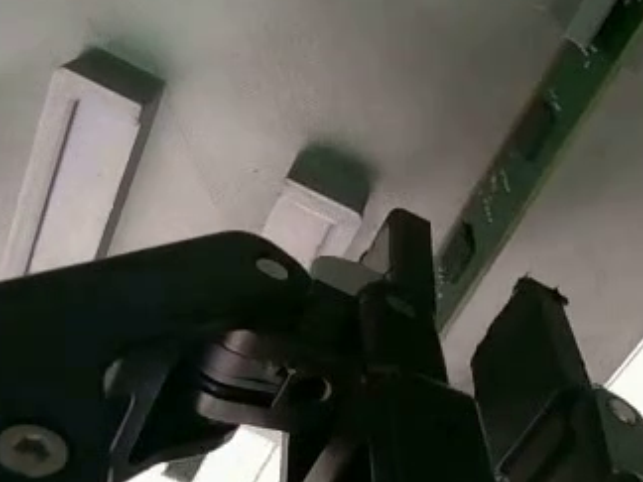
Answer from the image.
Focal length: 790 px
Work out how far the ram at (584, 68) is from the camera's viewpoint.
[a] 51 cm [b] 14 cm [c] 7 cm [d] 27 cm
Answer: [b]
Tell me how far into the scene the spot at (352, 125) sits, measured from the camera.
[a] 28 cm [b] 17 cm [c] 47 cm [d] 79 cm
Answer: [b]
What's the depth to the spot at (534, 391)?
[a] 43 cm [b] 78 cm [c] 13 cm [d] 23 cm
Answer: [c]
Give me the range from the camera to the tray at (278, 20).
[a] 9 cm [b] 16 cm
Answer: [b]
How far from the camera would you say the spot at (429, 4) is?
[a] 15 cm [b] 27 cm
Answer: [a]
